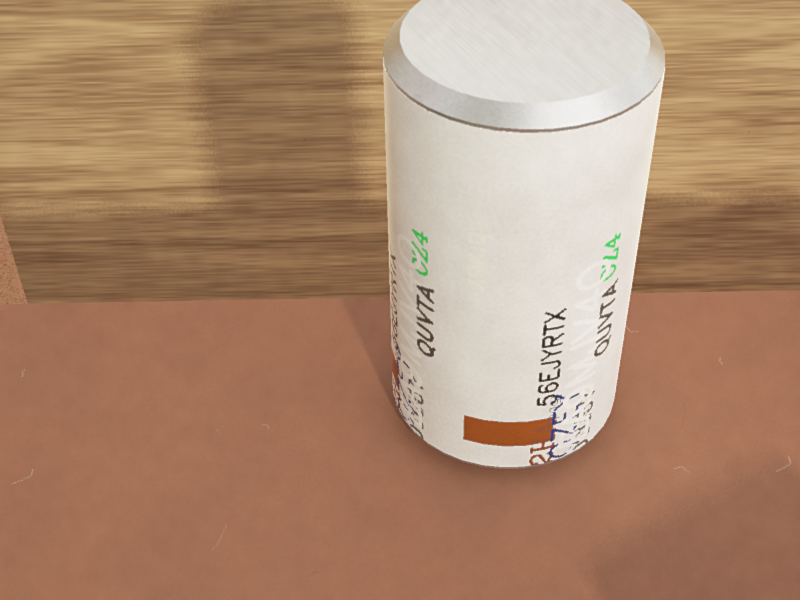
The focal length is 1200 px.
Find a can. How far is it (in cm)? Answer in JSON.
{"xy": [514, 217], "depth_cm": 27.4}
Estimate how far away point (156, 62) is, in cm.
62.9
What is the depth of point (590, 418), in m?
0.333
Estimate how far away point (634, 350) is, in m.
0.374
